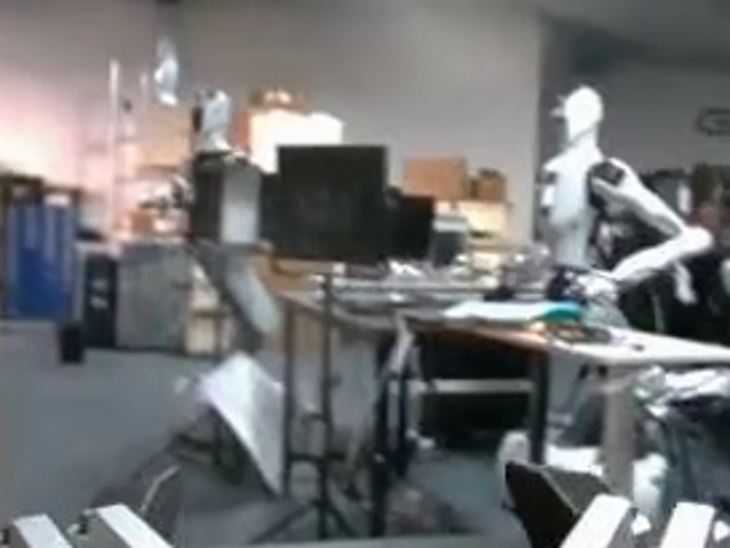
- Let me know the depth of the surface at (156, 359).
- approx. 19.3ft
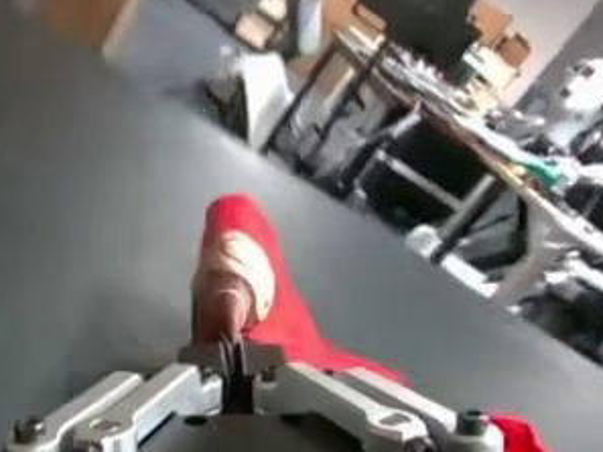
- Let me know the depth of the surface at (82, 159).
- approx. 1.3ft
